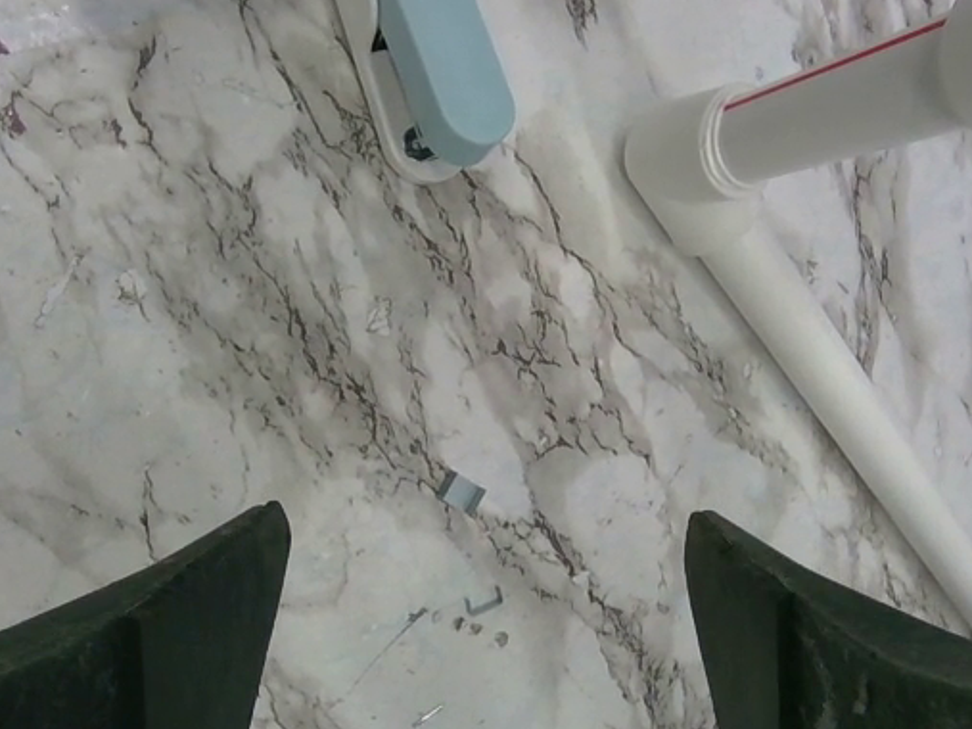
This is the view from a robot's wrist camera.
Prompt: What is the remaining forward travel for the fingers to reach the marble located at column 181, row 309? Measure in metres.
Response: ~0.08 m.

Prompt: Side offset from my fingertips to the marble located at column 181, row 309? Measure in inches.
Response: Left 3 in.

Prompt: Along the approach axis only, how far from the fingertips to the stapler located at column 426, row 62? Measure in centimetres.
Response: ~11 cm.

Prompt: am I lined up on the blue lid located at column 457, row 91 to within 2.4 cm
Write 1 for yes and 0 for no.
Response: 0

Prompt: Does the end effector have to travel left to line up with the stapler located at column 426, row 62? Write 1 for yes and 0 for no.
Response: 1

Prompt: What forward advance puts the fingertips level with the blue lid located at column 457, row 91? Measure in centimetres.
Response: ~11 cm.

